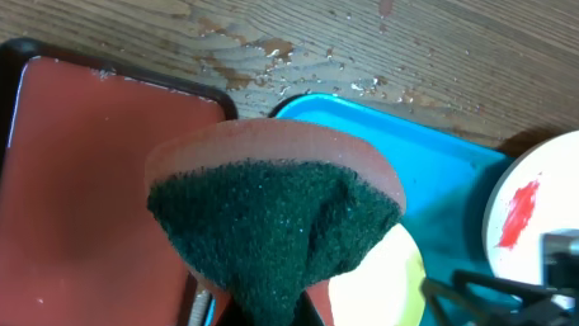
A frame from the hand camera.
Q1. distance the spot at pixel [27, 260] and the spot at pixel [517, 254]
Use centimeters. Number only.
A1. 46.5

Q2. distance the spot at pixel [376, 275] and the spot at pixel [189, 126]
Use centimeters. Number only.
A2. 23.0

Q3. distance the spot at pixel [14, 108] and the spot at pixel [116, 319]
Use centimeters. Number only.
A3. 20.1

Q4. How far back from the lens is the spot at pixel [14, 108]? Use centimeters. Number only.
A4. 32.4

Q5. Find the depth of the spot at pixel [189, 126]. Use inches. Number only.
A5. 14.0

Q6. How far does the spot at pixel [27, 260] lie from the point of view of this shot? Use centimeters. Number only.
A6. 34.1

